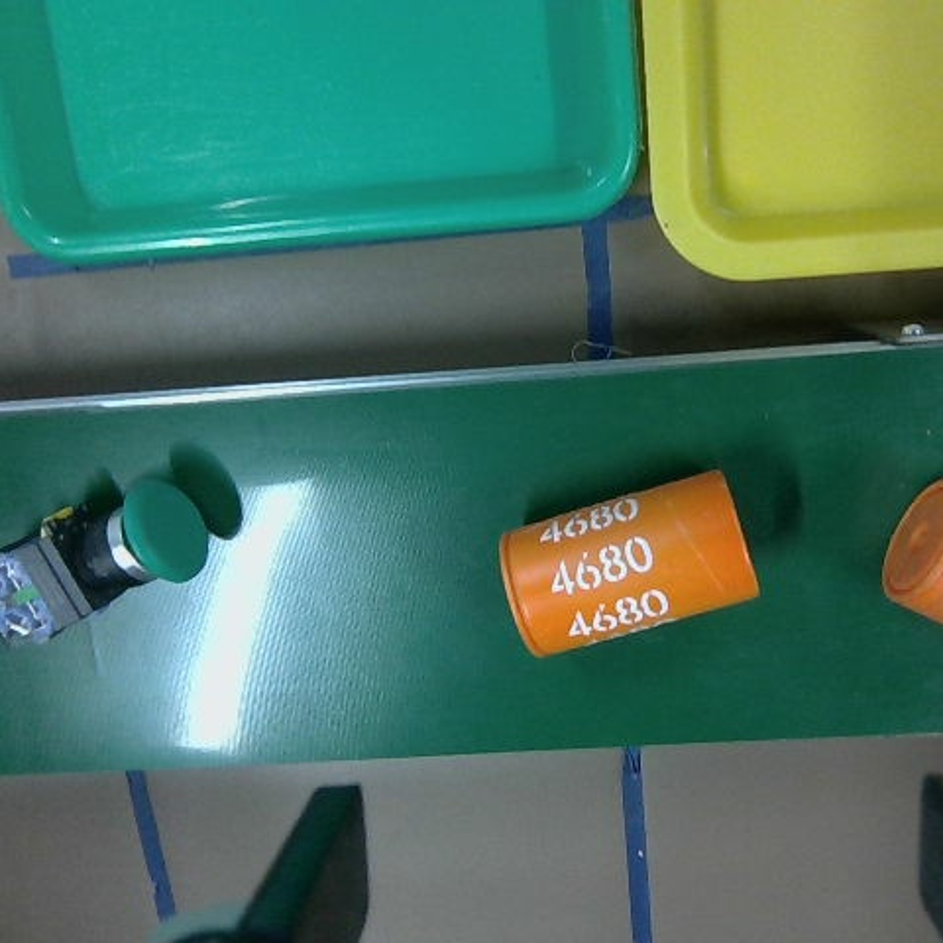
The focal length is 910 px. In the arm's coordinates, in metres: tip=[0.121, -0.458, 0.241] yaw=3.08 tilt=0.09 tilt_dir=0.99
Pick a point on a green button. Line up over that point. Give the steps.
Green button: at (166, 535)
Where the gripper would land: (625, 565)
Offset right in the picture ~ -0.164 m
Offset up in the picture ~ 0.007 m
Picture right, in the arm's axes = (cos(yaw), sin(yaw)) = (cos(3.08), sin(3.08)) = (-0.998, 0.062)
Picture up, in the arm's axes = (-sin(yaw), cos(yaw)) = (-0.062, -0.998)
Move = offset right * picture right + offset up * picture up = -0.164 * (-0.998, 0.062) + 0.007 * (-0.062, -0.998) = (0.163, -0.017) m
New position = tip + move = (0.121, -0.458) + (0.163, -0.017) = (0.284, -0.475) m
Length of the move = sqrt(0.163**2 + (-0.017)**2) = 0.164 m
Lined up to begin with (within 0.02 m)? 0.164 >= 0.02, so no
